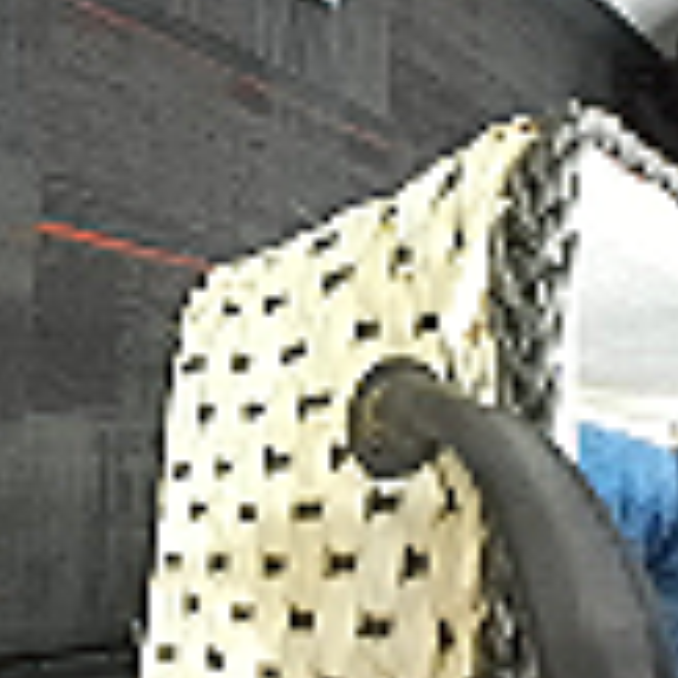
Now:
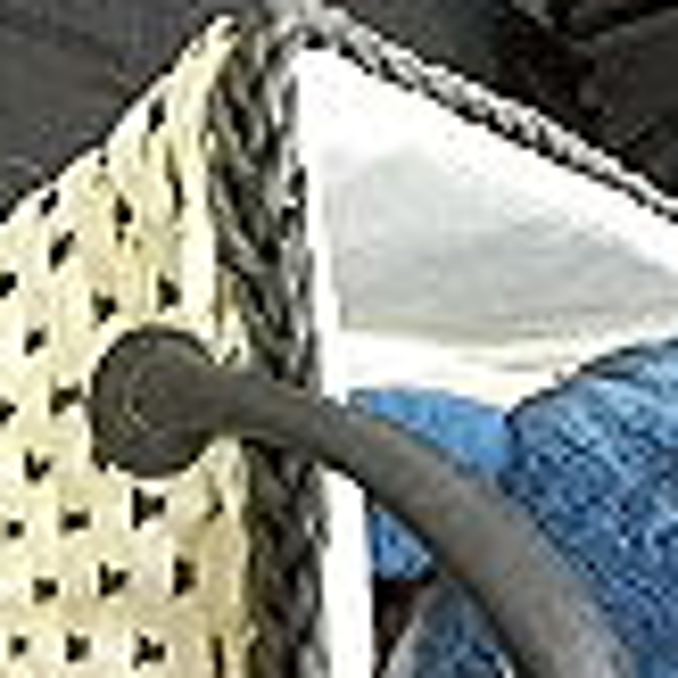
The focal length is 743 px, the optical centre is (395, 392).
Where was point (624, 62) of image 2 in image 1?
out of view
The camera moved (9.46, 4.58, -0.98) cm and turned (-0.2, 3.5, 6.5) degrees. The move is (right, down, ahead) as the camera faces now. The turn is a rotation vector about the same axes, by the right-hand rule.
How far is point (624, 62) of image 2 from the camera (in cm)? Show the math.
In image 1: out of view, so can't triangulate
Estimated depth ≈ 155.5 cm
